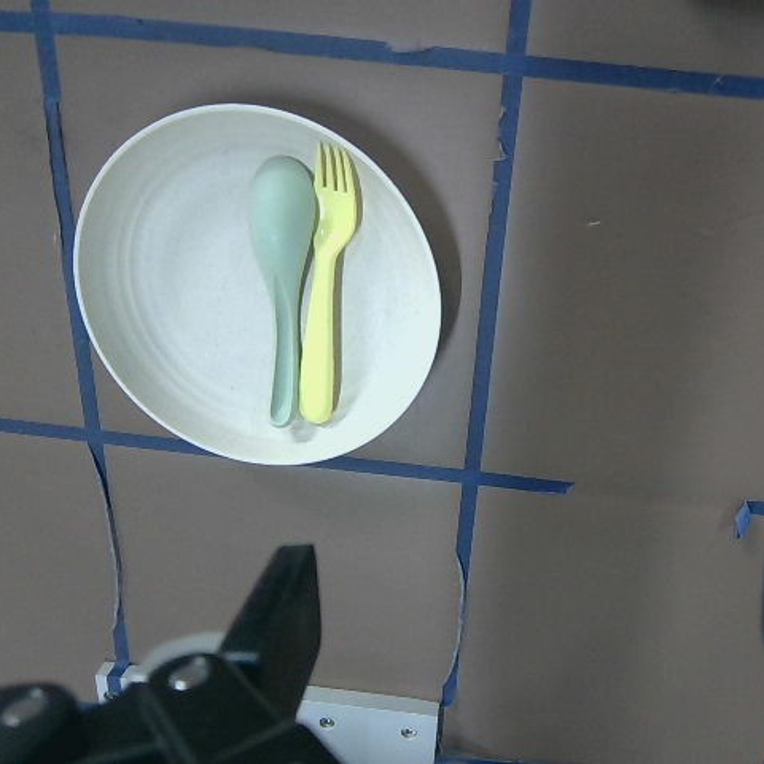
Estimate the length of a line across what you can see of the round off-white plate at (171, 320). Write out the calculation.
Real size ≈ 19.9 cm
Opposite edges: (119, 147), (394, 422)
Size in the image = √((394 − 119)² + (422 − 147)²) = 389 px
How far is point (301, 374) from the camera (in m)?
0.428
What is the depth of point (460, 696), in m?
0.535
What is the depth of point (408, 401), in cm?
41.5
